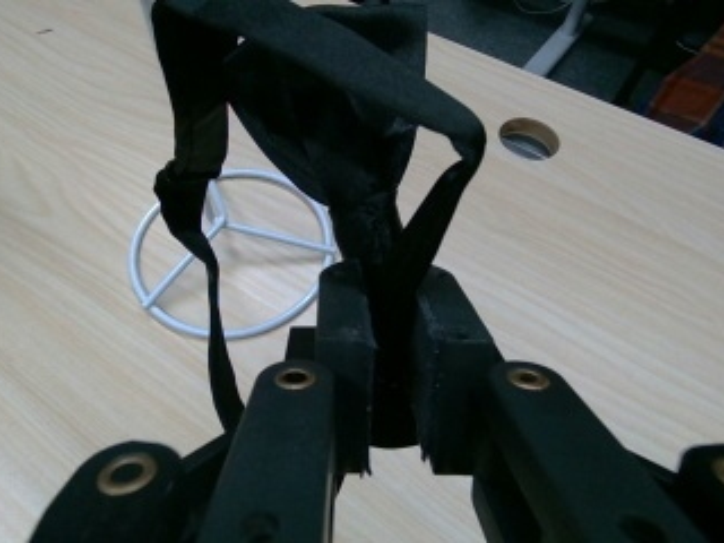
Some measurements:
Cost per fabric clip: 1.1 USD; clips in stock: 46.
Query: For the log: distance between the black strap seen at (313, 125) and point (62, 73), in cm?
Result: 44.0
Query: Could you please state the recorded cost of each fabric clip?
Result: The recorded cost of each fabric clip is 1.1 USD.
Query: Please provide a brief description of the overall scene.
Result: A black gripper holds a piece of black fabric with looping straps above a light wood-grain tabletop. A white circular wire frame with spokes rests on the table, and a round hole is visible in the tabletop near its far edge. Part of a dark floor and some reddish checked fabric can be seen in the background.
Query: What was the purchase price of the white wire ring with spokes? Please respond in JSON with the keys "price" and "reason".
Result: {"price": null, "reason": "The purchase price cannot be determined from the photograph."}
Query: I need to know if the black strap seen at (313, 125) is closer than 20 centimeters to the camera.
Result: yes
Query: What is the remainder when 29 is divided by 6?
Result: The remainder is 5.
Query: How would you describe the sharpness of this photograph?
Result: The photograph is somewhat soft and grainy, although the main objects remain clearly recognisable.
